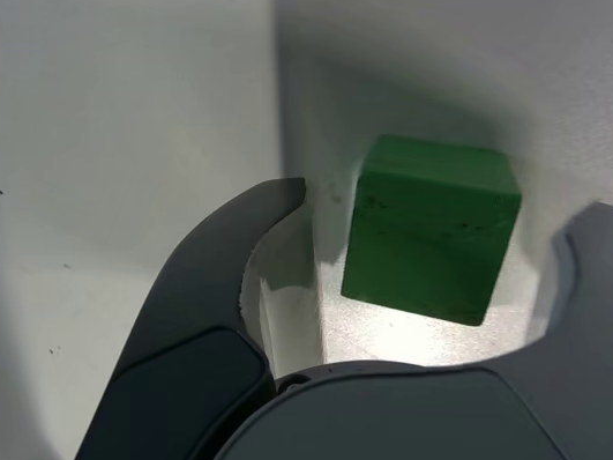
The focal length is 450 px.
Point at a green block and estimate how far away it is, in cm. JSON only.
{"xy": [436, 207], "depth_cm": 11.2}
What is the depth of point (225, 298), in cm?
8.0
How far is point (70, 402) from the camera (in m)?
0.264
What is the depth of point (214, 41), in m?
0.150
